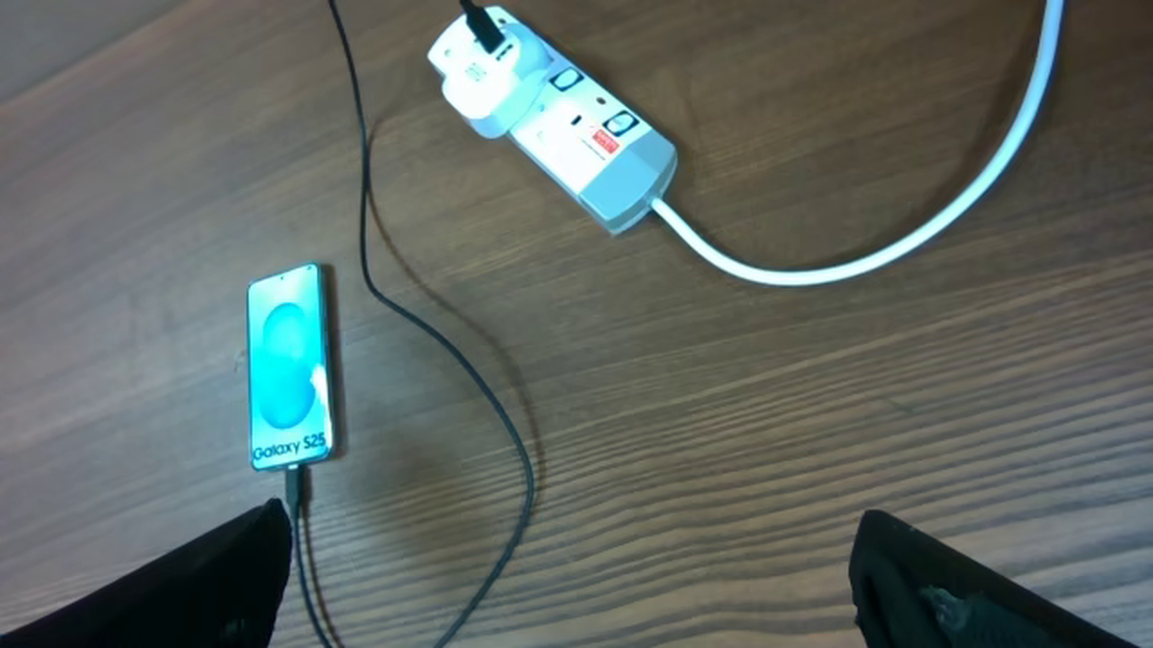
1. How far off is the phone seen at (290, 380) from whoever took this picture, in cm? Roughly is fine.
42 centimeters.
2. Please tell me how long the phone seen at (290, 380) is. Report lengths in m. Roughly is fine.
0.14 meters.
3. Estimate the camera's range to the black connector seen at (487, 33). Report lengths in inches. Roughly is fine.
14 inches.
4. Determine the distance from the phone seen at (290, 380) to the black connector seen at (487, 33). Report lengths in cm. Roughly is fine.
27 centimeters.
